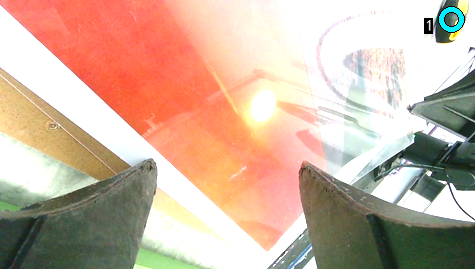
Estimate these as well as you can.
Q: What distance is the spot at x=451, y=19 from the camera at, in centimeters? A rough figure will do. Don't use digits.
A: Thirty-one centimetres.
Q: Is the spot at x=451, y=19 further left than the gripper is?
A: No.
